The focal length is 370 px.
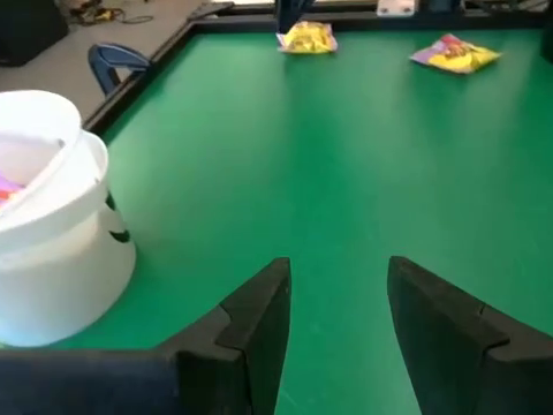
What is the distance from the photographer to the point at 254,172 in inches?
13.80

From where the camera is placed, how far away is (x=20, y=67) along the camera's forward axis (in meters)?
2.972

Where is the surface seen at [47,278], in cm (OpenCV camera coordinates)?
(-12.9, 4.0, 22.3)

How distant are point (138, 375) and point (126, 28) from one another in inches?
146.17

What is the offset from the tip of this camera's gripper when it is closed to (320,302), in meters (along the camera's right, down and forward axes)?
(0.010, 0.043, 0.139)

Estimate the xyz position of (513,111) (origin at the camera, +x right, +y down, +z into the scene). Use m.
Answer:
(0.235, -0.095, 0.349)

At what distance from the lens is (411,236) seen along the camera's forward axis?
0.269 meters

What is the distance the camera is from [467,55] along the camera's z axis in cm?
41.4

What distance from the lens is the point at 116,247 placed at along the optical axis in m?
0.269

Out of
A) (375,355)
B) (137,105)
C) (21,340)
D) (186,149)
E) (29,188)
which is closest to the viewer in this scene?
(29,188)

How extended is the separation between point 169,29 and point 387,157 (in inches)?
124.99

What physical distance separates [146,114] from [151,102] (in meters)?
0.027

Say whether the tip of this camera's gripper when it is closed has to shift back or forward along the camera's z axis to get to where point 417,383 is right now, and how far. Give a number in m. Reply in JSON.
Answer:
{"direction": "back", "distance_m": 0.025}

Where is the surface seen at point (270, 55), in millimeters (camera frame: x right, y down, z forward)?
(-7, -205, 510)

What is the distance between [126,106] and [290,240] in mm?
304

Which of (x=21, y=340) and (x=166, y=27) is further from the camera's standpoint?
(x=166, y=27)

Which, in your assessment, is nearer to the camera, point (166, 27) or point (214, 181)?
point (214, 181)

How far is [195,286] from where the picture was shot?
0.274m

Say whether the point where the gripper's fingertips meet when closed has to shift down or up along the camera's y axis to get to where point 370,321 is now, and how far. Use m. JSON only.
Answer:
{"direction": "down", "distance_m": 0.052}

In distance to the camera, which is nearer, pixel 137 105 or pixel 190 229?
pixel 190 229

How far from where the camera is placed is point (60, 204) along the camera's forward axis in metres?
0.208

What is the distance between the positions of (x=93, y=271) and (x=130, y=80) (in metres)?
0.323

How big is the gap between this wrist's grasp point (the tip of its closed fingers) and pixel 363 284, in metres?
0.151

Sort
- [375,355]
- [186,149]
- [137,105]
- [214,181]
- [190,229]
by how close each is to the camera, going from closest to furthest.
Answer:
[375,355] < [190,229] < [214,181] < [186,149] < [137,105]

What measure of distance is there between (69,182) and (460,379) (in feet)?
0.702

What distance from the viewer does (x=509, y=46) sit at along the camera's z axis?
0.432 metres

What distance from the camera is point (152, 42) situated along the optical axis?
2930 millimetres
